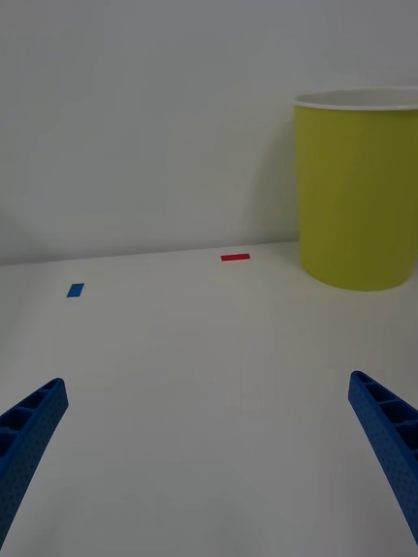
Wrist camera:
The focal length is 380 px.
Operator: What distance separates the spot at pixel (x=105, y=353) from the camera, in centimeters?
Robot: 42.3cm.
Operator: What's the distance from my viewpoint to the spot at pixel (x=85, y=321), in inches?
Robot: 18.9in.
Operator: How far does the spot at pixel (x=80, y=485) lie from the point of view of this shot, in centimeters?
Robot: 28.7cm.
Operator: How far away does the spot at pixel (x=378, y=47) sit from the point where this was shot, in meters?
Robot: 0.527m.
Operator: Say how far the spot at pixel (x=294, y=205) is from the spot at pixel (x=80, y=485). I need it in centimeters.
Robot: 50.2cm.
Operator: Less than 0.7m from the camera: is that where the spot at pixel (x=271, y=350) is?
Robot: Yes.
